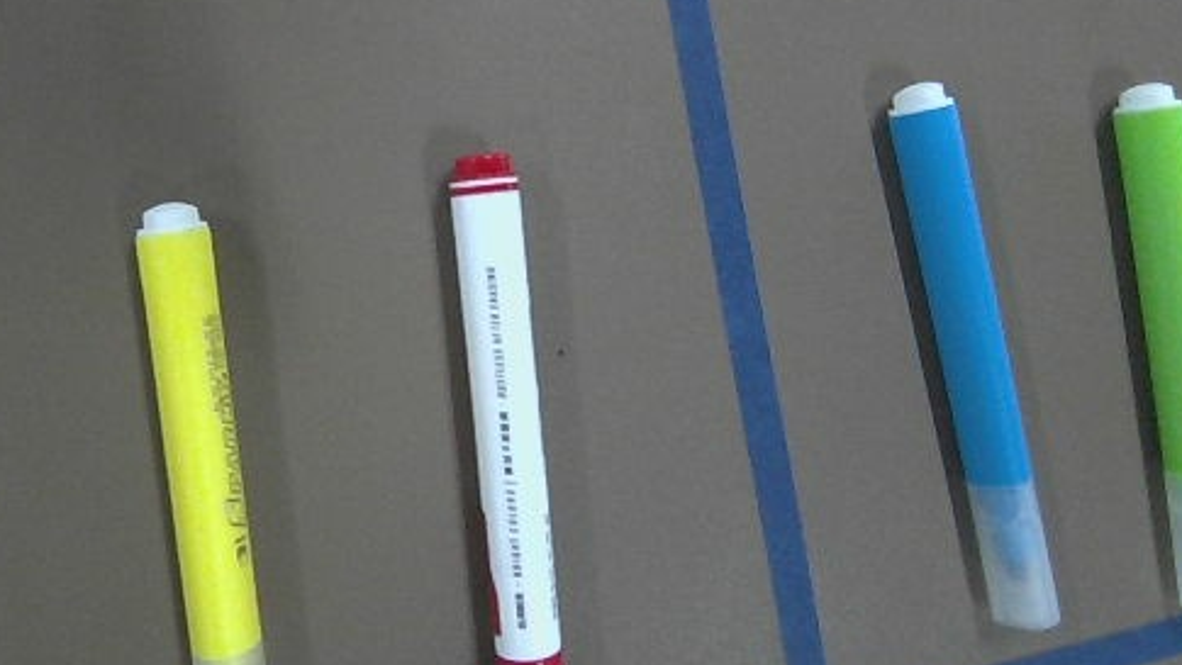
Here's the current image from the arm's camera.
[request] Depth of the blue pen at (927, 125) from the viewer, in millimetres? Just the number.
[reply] 268
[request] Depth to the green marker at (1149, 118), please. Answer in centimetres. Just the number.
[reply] 27.8
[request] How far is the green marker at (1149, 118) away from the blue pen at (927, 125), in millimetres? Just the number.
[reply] 60
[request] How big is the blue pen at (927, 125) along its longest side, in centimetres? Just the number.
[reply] 13.6
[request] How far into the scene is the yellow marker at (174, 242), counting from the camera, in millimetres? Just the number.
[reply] 240
